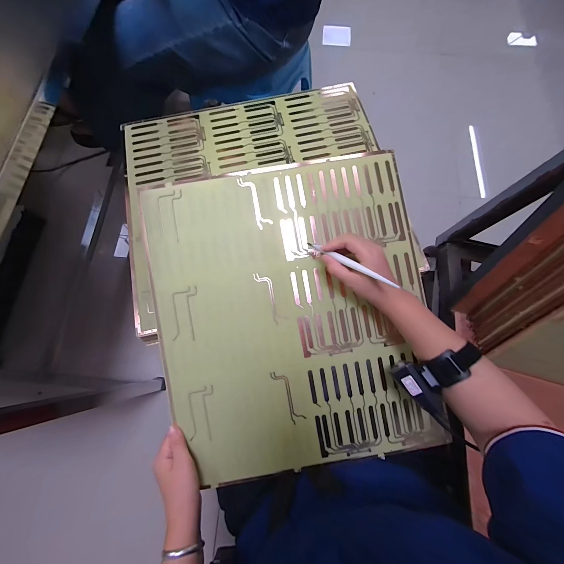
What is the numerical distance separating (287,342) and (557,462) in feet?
1.018

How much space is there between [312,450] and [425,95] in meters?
1.819

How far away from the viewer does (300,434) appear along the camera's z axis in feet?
1.321

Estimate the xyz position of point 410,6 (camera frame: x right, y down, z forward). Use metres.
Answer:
(0.704, -1.511, 1.392)

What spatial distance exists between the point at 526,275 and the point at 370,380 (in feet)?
1.228

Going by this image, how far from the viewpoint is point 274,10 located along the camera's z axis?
0.471 m

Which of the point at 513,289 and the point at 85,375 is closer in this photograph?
the point at 513,289

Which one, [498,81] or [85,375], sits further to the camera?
[498,81]

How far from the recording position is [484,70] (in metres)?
1.280

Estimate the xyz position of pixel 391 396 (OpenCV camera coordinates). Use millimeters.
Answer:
(176, 184, 408)

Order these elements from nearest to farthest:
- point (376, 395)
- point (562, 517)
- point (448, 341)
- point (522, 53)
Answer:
point (562, 517) < point (448, 341) < point (376, 395) < point (522, 53)

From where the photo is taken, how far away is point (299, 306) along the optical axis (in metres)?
0.410

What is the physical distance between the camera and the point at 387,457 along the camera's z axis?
1.351 ft

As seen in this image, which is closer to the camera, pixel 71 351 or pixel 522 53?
pixel 71 351

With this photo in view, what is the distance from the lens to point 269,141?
0.498 meters

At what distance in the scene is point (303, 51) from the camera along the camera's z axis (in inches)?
25.82

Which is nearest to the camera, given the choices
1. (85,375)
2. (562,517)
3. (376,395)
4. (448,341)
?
(562,517)

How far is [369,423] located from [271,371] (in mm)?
176

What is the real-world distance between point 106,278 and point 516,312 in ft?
3.790

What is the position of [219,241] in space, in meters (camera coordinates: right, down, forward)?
(-0.102, -0.066, 0.412)

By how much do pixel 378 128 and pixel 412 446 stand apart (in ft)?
5.030

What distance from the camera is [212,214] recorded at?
1.356ft

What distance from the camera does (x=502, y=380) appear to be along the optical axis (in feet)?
0.987
